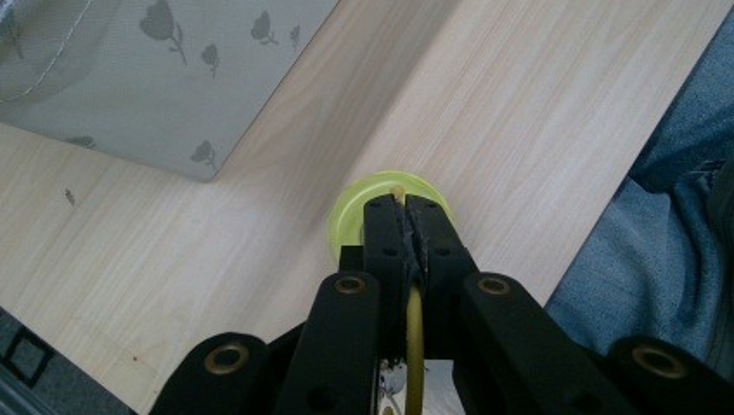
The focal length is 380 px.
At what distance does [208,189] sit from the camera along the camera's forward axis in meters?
0.315

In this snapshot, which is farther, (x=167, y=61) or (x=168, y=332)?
(x=168, y=332)

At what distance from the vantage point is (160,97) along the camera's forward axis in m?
0.204

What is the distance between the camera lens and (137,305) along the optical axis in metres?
0.312

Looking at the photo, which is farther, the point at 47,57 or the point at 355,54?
the point at 355,54

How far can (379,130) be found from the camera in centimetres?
30.6

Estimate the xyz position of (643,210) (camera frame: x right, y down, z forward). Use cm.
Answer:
(22.8, 0.3, 30.5)

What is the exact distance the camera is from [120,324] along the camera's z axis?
1.024 ft

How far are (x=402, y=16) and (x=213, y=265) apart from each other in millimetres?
260

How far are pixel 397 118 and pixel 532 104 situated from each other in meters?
0.108

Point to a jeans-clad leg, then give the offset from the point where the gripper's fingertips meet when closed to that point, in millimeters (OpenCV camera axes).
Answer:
[676, 251], offset (236, 29, 182)

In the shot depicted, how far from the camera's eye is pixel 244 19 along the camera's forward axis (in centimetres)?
22.3

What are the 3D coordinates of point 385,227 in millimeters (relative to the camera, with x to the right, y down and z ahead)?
(6, 6, 106)

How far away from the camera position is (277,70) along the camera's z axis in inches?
11.47

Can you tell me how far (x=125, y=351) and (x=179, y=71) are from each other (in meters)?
0.243

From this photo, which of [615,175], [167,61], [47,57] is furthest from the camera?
[615,175]

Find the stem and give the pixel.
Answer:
[414, 341]

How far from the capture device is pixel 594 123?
0.961ft

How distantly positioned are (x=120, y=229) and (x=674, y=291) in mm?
451
